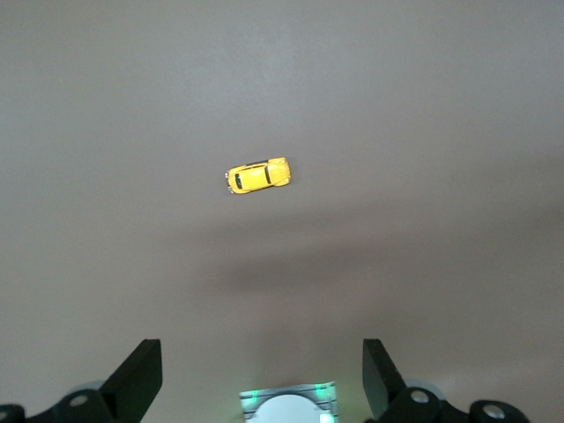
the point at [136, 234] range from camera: 61.7 cm.
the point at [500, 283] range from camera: 65.8 cm.
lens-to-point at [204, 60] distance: 54.8 cm.
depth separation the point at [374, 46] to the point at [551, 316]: 13.0 cm.
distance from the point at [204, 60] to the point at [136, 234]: 32.5 cm.
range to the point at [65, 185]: 59.2 cm.
